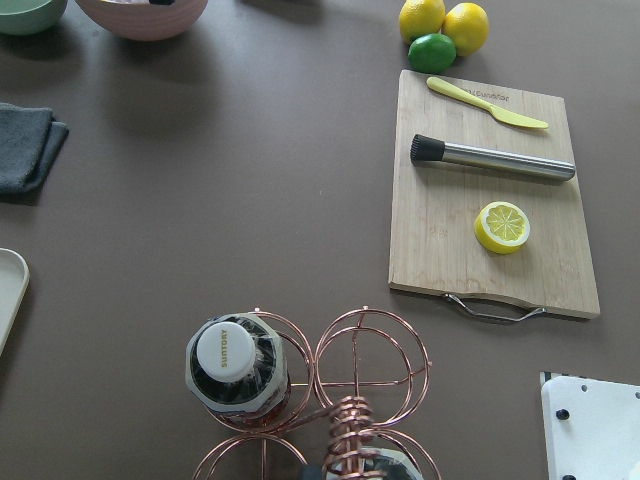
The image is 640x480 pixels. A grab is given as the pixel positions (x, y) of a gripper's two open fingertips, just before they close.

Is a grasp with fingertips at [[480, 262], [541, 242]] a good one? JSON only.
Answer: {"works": false, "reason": "slips"}

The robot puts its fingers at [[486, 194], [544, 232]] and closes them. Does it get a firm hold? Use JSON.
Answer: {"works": false, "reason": "slips"}

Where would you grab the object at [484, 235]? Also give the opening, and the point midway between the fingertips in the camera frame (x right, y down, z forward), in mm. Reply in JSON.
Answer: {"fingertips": [[471, 208], [526, 253]], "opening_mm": 80, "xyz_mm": [209, -14, 546]}

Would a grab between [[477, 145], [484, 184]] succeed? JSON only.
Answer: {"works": true}

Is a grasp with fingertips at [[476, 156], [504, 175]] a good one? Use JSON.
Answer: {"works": false, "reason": "too_narrow"}

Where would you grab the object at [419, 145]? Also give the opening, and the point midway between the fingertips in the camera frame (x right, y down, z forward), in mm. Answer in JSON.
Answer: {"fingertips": [[465, 183], [500, 148]], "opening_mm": 81, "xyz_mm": [206, -98, 588]}

